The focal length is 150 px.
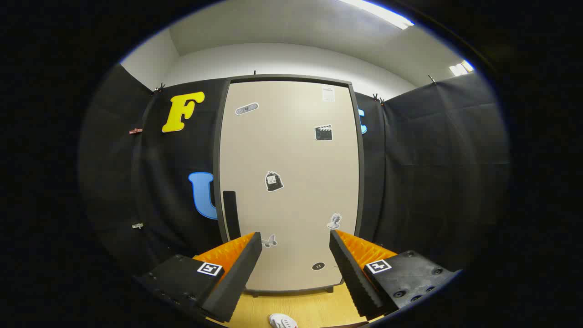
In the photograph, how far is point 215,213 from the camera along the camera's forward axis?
69.0 centimetres

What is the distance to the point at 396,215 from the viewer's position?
722 mm

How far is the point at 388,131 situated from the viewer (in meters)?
0.805

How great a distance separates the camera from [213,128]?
0.730m

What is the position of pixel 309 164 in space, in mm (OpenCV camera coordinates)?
(34, -14, 340)

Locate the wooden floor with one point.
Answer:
(300, 305)

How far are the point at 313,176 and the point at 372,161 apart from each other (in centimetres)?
65.7

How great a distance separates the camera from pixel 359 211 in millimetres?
351

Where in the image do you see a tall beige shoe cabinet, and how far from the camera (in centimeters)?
(291,182), 33.6 centimeters

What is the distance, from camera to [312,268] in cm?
34.5

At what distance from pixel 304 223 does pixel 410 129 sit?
82.9 cm

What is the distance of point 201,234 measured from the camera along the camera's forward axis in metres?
0.656

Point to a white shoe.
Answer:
(283, 321)

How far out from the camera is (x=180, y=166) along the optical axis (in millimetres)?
662

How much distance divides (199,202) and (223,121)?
0.599 metres

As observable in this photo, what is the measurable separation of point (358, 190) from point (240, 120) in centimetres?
35.3

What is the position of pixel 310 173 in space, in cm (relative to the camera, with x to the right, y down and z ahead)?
(3.5, 0.9, 34.0)

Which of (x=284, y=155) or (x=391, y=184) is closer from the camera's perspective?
(x=284, y=155)

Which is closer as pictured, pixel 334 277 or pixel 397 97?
pixel 334 277

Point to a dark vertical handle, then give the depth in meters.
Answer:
[231,214], 0.314 meters

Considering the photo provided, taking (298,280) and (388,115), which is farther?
(388,115)
